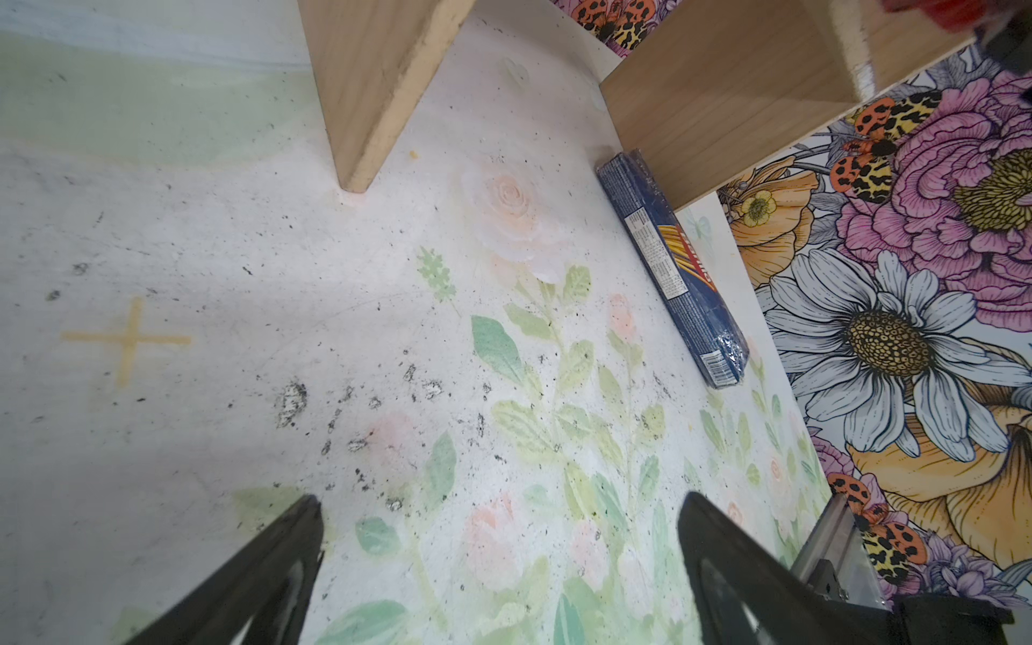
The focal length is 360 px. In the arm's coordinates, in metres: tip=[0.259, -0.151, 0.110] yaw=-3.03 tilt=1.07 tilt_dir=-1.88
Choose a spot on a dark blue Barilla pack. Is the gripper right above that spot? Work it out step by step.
Dark blue Barilla pack: pixel (704, 321)
Spot straight below the gripper: (370, 513)
Error right in the picture ~ 0.323 m
Error up in the picture ~ 0.166 m
Picture right, in the arm's axes = (cos(yaw), sin(yaw)) = (cos(-3.03), sin(-3.03)) = (-0.994, -0.111)
Picture up, in the arm's axes = (-sin(yaw), cos(yaw)) = (0.111, -0.994)
Move = error right * picture right + error up * picture up = 0.323 * (-0.994, -0.111) + 0.166 * (0.111, -0.994) = (-0.303, -0.201) m
New position = tip + move = (0.259, -0.151) + (-0.303, -0.201) = (-0.044, -0.352) m
Distance to move = sqrt((-0.303)**2 + (-0.201)**2) = 0.364 m
Lined up (within 0.02 m)? 0.364 >= 0.02, so no
